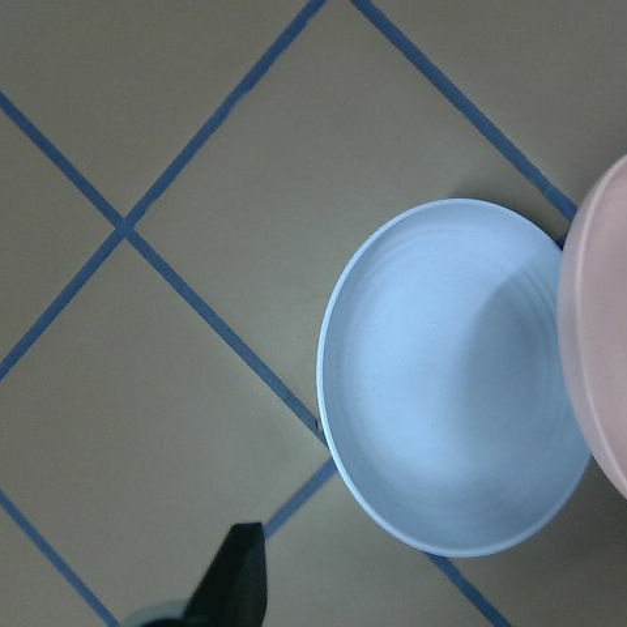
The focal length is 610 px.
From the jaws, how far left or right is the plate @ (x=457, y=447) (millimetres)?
The lateral move that lines the hand up with the plate @ (x=457, y=447) is 24 millimetres to the right.
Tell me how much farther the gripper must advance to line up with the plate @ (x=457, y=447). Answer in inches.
The forward offset of the plate @ (x=457, y=447) from the gripper's fingertips along the approach axis is 9.0 inches.
